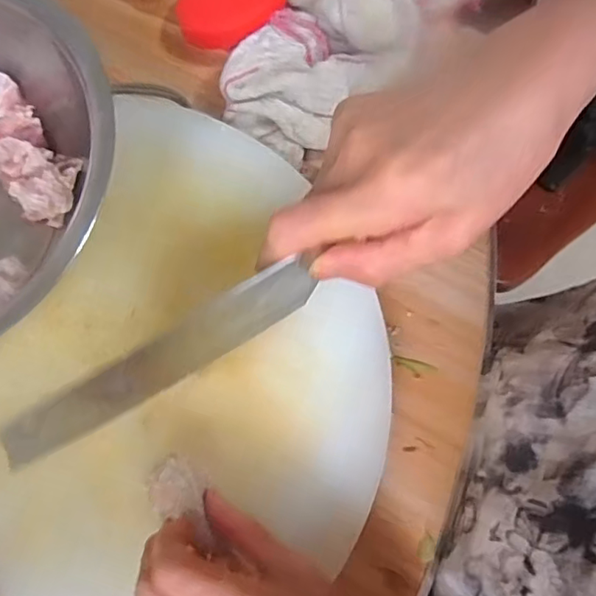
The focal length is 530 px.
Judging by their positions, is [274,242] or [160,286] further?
[160,286]

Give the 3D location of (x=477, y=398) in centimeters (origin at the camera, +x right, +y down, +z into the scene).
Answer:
(11.5, 7.0, 38.2)

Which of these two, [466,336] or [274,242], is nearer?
[274,242]

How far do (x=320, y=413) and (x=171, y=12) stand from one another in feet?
1.20

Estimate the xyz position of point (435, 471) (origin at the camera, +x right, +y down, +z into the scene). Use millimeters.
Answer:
(86, 116, 361)

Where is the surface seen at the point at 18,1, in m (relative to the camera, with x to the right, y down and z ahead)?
(-0.181, -0.189, 0.336)

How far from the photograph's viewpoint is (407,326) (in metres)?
0.39

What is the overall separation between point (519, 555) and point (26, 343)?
309mm

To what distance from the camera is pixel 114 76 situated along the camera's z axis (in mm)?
456

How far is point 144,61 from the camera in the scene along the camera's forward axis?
457 mm

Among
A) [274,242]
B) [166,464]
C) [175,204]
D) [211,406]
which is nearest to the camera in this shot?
[274,242]

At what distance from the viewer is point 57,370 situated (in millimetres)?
323

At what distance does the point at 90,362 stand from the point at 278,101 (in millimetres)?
228

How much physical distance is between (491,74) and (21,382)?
302 millimetres

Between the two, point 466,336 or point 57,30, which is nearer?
point 57,30

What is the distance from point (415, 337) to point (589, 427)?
14.1 cm

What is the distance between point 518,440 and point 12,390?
299 millimetres

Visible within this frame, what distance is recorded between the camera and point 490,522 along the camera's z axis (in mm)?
290

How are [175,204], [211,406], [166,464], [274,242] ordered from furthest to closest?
[175,204] → [211,406] → [166,464] → [274,242]

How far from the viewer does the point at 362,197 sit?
0.22m

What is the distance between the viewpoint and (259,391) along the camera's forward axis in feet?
1.11

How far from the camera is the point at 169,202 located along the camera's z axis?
37.1cm

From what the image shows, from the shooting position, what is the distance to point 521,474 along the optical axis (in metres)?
0.28
